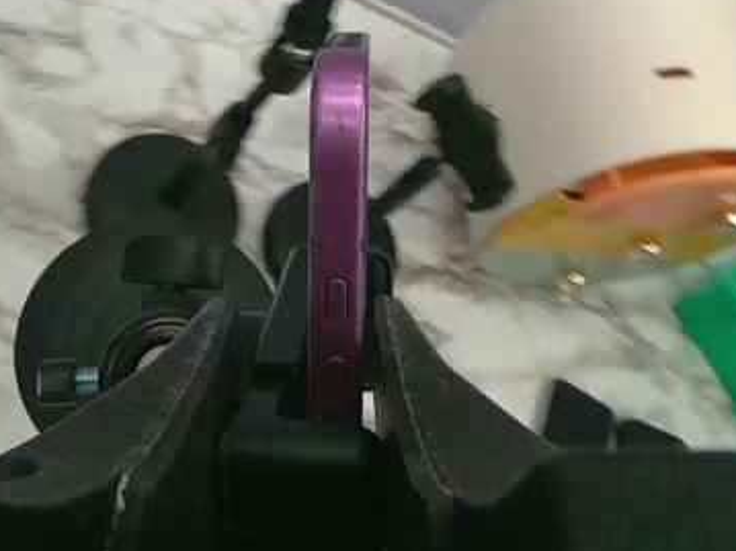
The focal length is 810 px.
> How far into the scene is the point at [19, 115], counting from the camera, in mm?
Approx. 545 millimetres.
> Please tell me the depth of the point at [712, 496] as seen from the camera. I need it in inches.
Approx. 1.4 inches.
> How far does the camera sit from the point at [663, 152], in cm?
Approx. 48.7 centimetres.
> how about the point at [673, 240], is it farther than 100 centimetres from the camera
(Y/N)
N.
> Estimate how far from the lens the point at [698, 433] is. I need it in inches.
Approx. 29.7 inches.
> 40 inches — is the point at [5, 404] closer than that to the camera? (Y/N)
Y.
